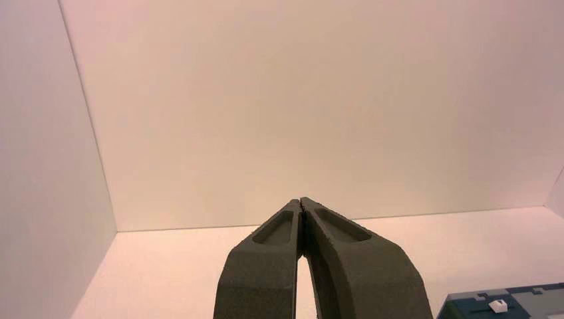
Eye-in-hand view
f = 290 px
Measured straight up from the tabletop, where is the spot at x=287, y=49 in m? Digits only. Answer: 0.39
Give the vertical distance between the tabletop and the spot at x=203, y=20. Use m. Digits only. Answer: 0.43
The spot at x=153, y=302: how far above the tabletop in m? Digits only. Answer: 0.00
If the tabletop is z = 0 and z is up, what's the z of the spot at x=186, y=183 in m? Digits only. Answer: 0.11
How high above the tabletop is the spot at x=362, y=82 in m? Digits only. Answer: 0.33
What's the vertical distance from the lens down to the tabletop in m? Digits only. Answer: 0.46
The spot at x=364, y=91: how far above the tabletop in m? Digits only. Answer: 0.31
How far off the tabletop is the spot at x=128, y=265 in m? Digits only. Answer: 0.00
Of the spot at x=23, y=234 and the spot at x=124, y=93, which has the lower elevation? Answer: spot at x=23, y=234
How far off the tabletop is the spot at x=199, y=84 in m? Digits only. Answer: 0.32
